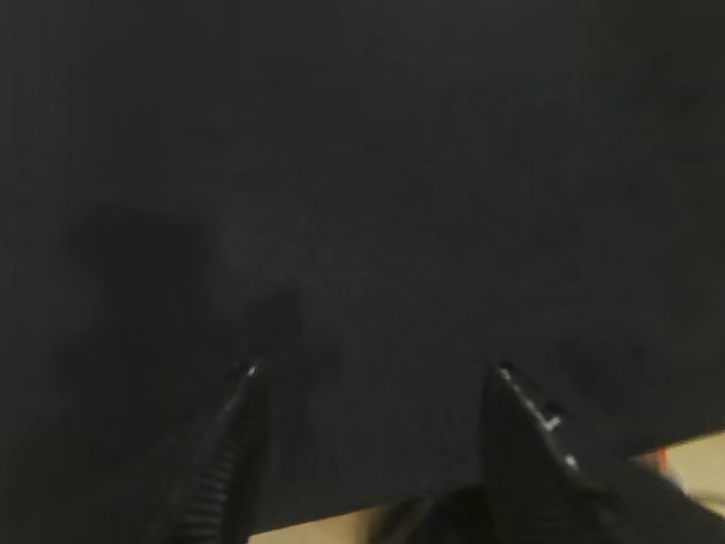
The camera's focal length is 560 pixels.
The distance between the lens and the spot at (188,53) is 352mm.
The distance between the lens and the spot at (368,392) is 299mm.
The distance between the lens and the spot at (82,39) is 351mm.
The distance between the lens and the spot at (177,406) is 294mm.
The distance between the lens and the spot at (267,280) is 314mm.
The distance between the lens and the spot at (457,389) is 301mm.
